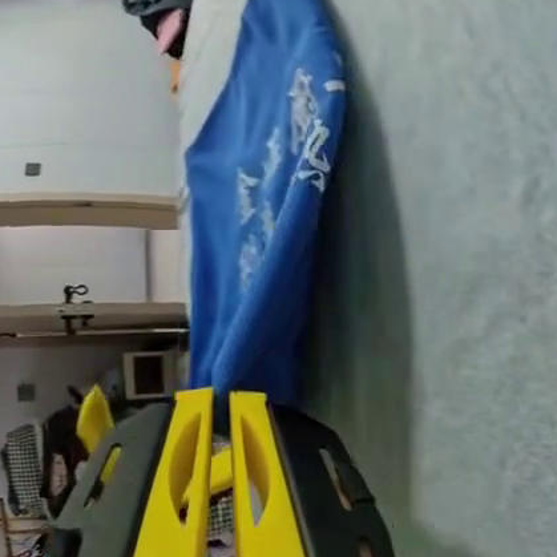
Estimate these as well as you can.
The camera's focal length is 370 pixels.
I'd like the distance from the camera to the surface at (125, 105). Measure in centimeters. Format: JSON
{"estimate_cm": 326}
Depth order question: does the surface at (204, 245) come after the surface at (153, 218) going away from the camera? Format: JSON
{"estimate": false}
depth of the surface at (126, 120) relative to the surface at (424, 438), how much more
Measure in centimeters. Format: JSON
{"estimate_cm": 303}
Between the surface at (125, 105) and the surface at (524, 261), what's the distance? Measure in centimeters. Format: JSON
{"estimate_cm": 380}
